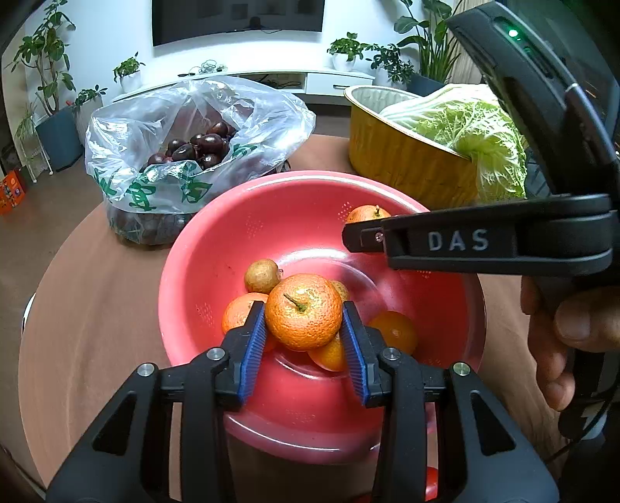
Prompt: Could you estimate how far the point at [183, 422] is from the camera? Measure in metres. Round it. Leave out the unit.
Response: 0.04

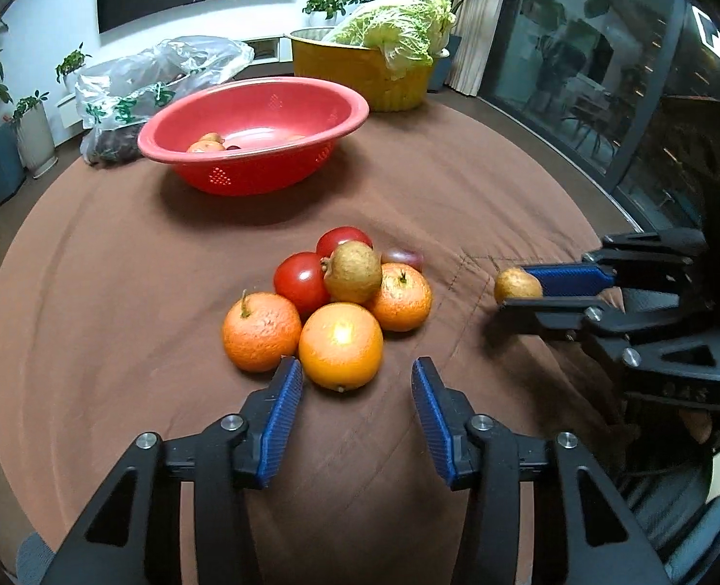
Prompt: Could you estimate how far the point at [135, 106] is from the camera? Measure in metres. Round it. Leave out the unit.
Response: 0.19

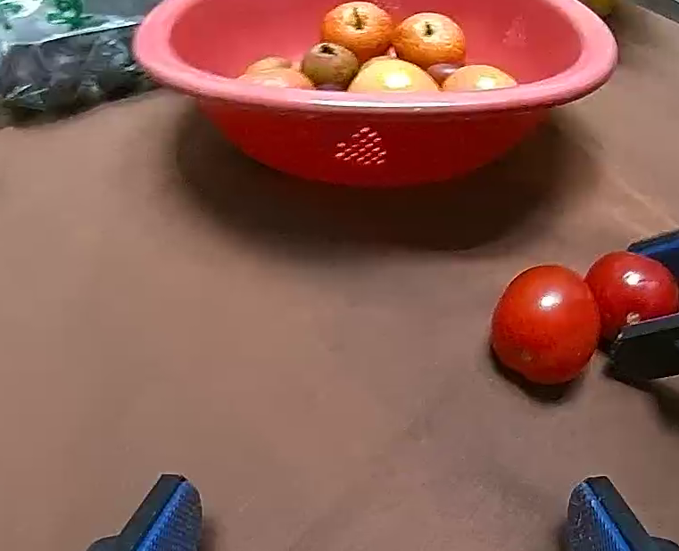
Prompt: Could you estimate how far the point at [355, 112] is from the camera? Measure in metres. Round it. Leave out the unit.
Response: 0.15

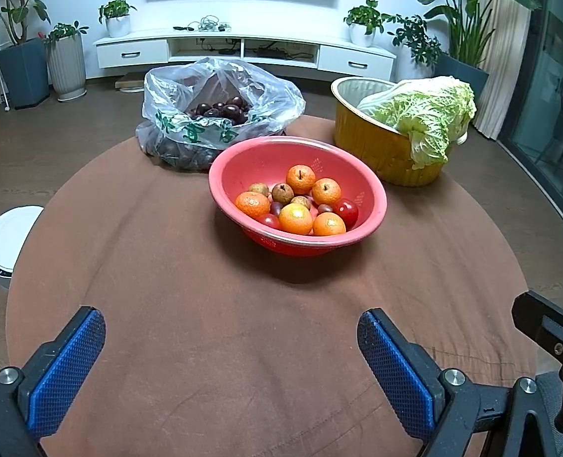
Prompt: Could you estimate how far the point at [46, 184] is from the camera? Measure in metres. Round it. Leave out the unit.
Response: 1.09

